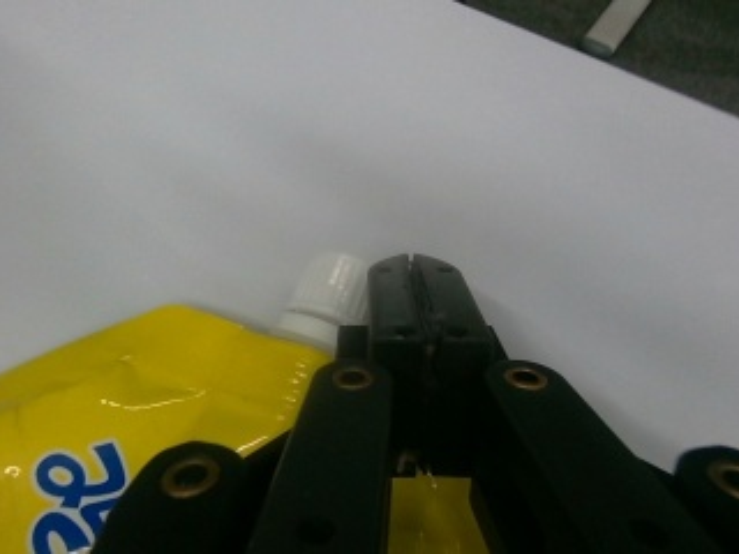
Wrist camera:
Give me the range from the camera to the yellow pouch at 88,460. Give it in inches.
3.6
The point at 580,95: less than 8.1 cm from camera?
no
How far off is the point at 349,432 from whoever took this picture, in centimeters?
6.0
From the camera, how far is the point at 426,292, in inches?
3.4
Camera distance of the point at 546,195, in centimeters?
13.9
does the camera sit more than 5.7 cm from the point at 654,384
yes
